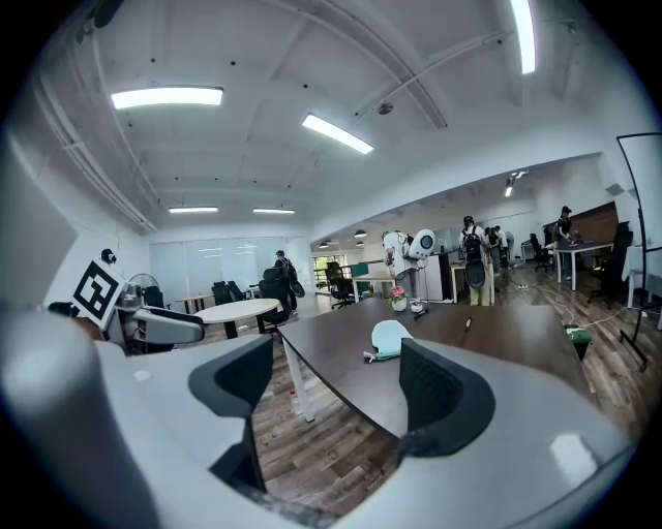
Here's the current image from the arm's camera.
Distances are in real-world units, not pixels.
1. Distance from point (392, 377) to point (348, 251)?
Around 5.71m.
2. What is the depth separation between point (392, 377) and the pouch at pixel (387, 339), the farther of the two?
Around 0.17m.
3. Please estimate how far point (432, 217) lies from the pouch at pixel (387, 339).
Around 5.41m.
4. Distance of point (304, 191) from the lens?
Around 4.80m.
5. nearer the camera? point (350, 217) or point (348, 251)
Point (350, 217).
6. Depth reading at point (432, 217)?
Around 4.59m.
